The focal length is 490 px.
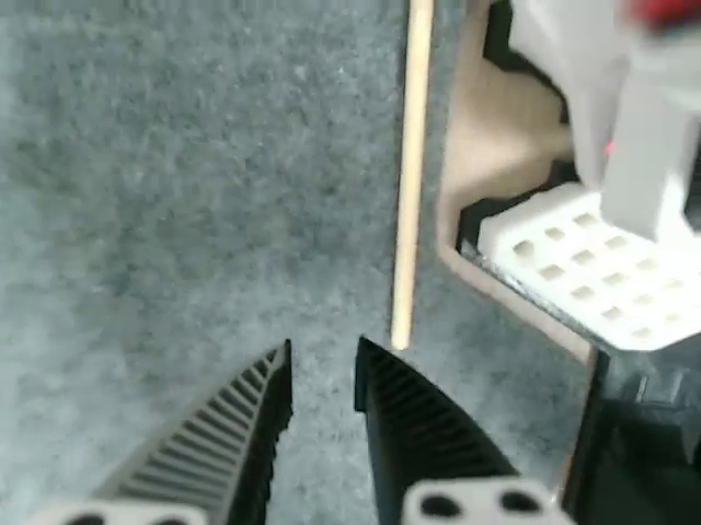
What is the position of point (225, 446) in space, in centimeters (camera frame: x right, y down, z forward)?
(-2.2, 3.2, 8.7)

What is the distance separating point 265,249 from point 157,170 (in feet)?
0.12

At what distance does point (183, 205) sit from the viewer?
14.4 centimetres

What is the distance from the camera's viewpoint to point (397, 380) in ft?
0.36

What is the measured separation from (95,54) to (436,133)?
9.3cm

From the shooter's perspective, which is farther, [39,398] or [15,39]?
[39,398]

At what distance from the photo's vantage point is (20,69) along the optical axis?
0.434 feet

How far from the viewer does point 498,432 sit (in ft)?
0.56

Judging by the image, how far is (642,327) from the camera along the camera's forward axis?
0.15 meters

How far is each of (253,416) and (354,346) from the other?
66 mm

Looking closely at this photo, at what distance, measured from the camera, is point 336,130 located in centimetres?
13.6

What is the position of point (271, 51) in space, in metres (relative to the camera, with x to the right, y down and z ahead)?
(-0.020, -0.056, 0.129)

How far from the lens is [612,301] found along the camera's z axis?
14.5 centimetres

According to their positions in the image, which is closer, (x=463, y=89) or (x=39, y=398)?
(x=463, y=89)

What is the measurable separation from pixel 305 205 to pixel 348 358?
0.05m

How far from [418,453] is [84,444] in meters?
0.14

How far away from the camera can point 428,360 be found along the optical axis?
161 millimetres

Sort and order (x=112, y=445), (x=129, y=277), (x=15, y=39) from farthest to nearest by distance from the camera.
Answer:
(x=112, y=445) > (x=129, y=277) > (x=15, y=39)

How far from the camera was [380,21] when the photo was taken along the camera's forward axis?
127mm

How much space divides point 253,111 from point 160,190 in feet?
0.12

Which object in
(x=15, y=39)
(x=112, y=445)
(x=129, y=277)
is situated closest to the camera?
(x=15, y=39)

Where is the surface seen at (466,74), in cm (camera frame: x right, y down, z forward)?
(3.1, -5.0, 13.1)

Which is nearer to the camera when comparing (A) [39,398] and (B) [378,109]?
(B) [378,109]
